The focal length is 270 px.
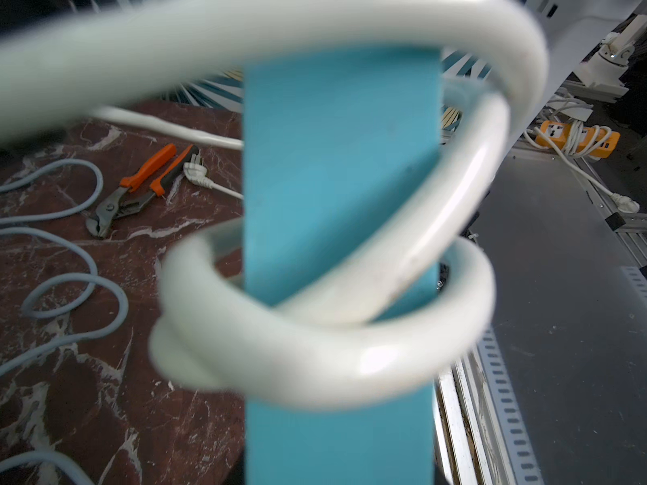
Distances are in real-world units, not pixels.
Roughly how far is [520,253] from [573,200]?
0.261m

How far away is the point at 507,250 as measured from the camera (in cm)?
50.4

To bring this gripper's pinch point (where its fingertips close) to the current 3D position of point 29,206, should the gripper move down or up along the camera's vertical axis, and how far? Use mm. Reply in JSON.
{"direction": "up", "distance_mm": 99}

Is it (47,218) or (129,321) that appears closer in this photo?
(129,321)

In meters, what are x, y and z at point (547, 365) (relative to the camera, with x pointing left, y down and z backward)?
(-0.338, 0.174, -0.397)

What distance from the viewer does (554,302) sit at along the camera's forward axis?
1.499ft

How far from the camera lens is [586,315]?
0.453 meters

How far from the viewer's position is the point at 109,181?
448 mm

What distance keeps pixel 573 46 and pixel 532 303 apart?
37.5cm

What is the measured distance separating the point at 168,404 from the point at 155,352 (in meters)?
0.305

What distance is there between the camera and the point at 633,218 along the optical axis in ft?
1.904

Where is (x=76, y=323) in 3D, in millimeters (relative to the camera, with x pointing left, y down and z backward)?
(294, 91, -336)

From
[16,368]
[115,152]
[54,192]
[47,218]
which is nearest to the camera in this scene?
[16,368]

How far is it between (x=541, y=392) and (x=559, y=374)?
1.88 inches

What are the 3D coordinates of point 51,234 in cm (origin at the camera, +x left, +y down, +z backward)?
(37.3, -1.1, -38.8)

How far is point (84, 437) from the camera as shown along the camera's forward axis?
11.15 inches

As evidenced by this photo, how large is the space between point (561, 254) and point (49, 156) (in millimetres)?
928

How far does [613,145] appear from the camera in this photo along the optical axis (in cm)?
62.8

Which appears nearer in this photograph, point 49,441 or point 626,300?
point 49,441

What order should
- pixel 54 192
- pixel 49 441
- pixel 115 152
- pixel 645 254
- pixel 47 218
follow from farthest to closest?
pixel 645 254 > pixel 115 152 > pixel 54 192 > pixel 47 218 > pixel 49 441

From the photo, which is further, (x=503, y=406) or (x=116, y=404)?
(x=503, y=406)

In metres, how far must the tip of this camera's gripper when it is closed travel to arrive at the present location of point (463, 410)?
0.350

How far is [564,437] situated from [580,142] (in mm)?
651

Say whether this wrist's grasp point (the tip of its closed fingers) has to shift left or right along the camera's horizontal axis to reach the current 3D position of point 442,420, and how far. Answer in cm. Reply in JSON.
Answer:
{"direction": "right", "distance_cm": 14.8}

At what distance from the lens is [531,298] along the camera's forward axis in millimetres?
455

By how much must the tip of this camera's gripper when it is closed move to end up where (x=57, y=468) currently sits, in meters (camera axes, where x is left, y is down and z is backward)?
(0.257, 0.151, -0.174)

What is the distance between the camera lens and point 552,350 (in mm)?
410
